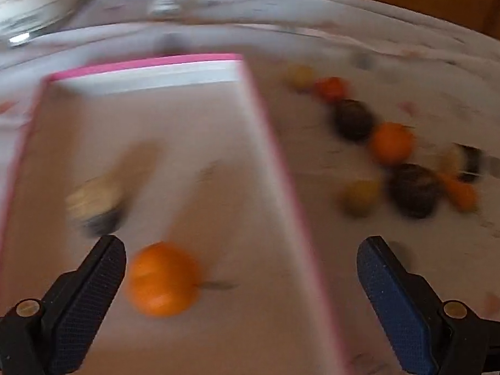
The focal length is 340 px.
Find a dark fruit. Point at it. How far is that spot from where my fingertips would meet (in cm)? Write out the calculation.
Where the fingertips would meet: pixel (240, 232), depth ≈ 13.1 cm
Dark fruit: pixel (351, 116), depth ≈ 28.4 cm
Forward = object depth - fingertip depth = 28.4 - 13.1 = 15.3 cm
Right of the fingertips ≈ 9.7 cm
Down from the fingertips ≈ -6.0 cm
Straight-line distance = sqrt(forward^2 + right^2 + down^2) = sqrt(15.3^2 + 9.7^2 + (-6.0)^2) = 19.1 cm
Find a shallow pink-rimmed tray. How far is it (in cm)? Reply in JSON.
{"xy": [250, 368], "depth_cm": 15.7}
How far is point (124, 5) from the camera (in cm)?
42.9
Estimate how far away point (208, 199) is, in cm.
23.2
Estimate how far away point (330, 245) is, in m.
0.218
